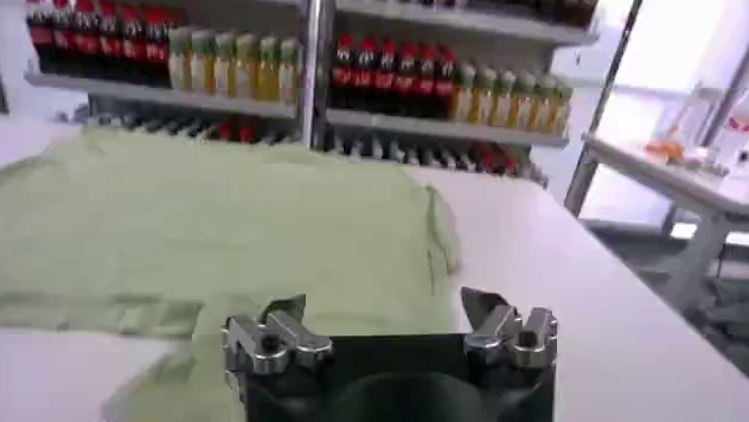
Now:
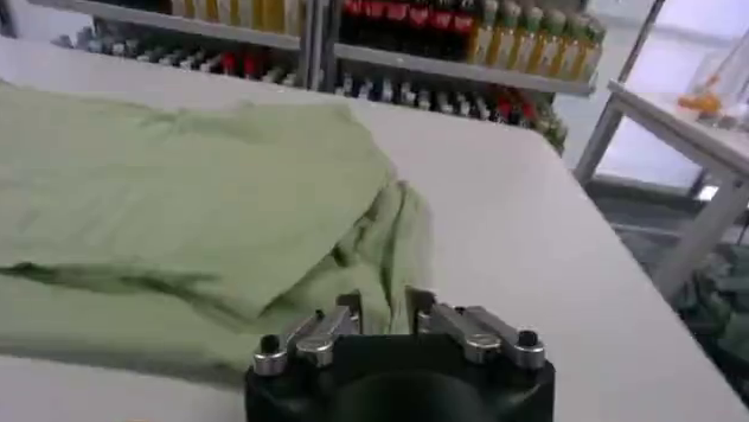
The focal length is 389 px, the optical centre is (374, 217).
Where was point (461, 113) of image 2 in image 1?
[449, 166]
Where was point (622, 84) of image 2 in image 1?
[593, 135]
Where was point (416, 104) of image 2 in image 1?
[406, 161]
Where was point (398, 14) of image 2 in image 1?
[385, 82]
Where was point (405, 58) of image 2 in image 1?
[393, 120]
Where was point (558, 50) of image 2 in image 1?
[532, 108]
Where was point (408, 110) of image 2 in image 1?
[413, 168]
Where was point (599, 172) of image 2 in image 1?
[580, 215]
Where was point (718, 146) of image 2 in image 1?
[691, 185]
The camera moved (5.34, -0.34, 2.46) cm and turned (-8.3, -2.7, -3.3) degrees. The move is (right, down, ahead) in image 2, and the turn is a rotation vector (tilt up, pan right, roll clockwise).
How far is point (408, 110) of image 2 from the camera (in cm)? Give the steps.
Same point in image 1: (413, 168)
Lens distortion: small
Corrected for the turn = (413, 168) rotated by (8.3, 2.7, 3.3) degrees = (438, 112)
Shift in x = 438 - 408 = 30 px
Pixels from centre = 438 - 374 = 64 px
Depth = (focal length * move right - pixels from centre * move ahead) / shift = (389 * 5.34 - 64 * 2.46) / 30 = (2077.26 - 157.44) / 30 = 1919.82 / 30 = 64.0 cm
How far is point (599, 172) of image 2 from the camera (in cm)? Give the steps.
Same point in image 1: (580, 215)
Lens distortion: small
Corrected for the turn = (580, 215) rotated by (8.3, 2.7, 3.3) degrees = (608, 170)
Shift in x = 608 - 599 = 9 px, too small to triangulate
Depth by eye ~ 222.0 cm
